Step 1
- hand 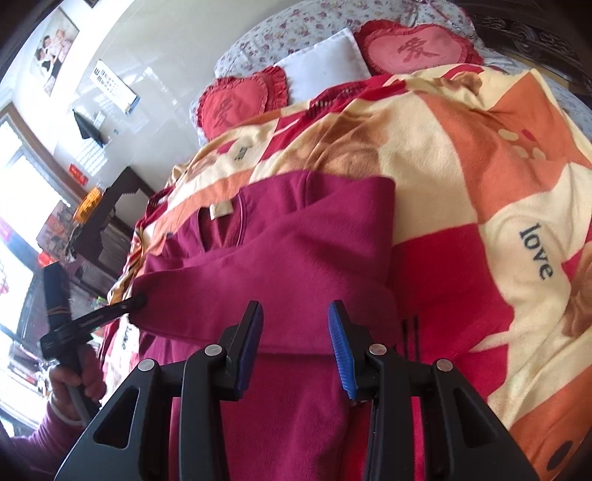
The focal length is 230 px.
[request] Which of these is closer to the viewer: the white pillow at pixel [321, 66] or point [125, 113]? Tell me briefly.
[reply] The white pillow at pixel [321, 66], I think.
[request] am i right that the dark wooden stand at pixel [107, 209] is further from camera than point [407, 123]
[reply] yep
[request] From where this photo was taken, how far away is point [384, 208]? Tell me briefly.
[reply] 164 millimetres from the camera.
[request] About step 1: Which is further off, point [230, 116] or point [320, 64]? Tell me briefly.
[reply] Looks like point [230, 116].
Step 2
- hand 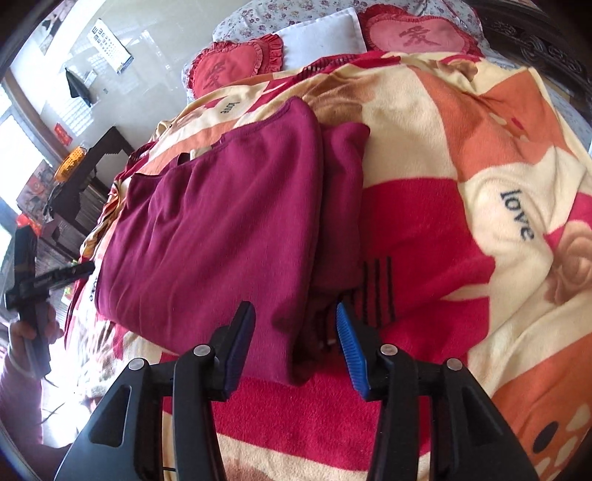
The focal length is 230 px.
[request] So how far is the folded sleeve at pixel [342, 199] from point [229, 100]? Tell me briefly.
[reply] Looks like 405 millimetres.
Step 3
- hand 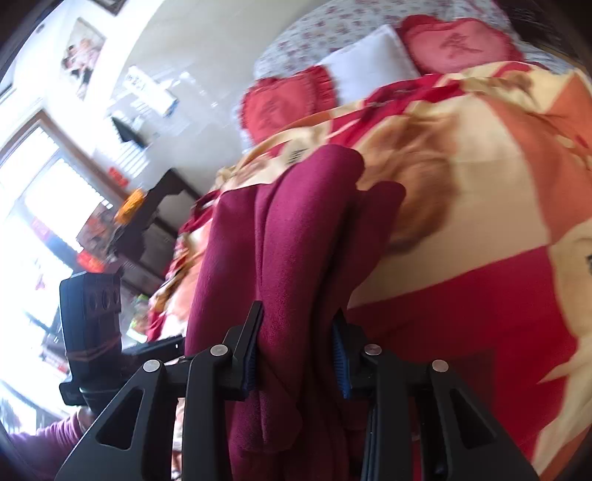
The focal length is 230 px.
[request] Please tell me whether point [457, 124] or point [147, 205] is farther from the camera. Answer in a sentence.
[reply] It would be point [147, 205].
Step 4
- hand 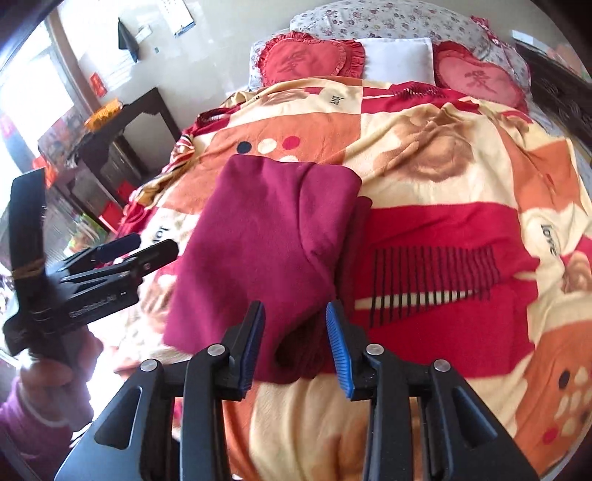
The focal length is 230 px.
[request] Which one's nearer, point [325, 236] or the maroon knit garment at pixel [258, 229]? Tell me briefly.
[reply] Going with point [325, 236].
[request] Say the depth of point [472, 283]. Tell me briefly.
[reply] Close to 181 millimetres.
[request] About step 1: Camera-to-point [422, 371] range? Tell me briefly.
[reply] About 66 millimetres.
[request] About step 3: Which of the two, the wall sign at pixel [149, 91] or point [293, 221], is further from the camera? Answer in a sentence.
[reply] I think the wall sign at pixel [149, 91].
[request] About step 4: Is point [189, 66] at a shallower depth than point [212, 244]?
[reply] nope
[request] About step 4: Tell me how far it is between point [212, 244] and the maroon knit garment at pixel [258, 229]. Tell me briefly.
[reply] Somewhere around 52 millimetres.
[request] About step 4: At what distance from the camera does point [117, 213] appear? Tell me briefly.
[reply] Roughly 1190 millimetres from the viewpoint.
